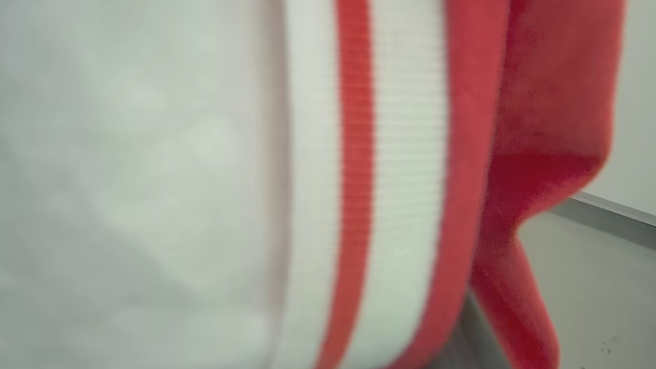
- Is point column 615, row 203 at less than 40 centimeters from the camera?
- No.
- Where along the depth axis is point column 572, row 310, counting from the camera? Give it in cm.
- 68.9 centimeters.
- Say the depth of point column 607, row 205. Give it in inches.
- 30.5 inches.
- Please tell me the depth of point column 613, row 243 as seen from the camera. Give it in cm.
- 80.3 centimeters.
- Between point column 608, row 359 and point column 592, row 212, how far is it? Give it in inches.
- 12.9 inches.
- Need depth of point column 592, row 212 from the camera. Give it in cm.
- 86.7 centimeters.
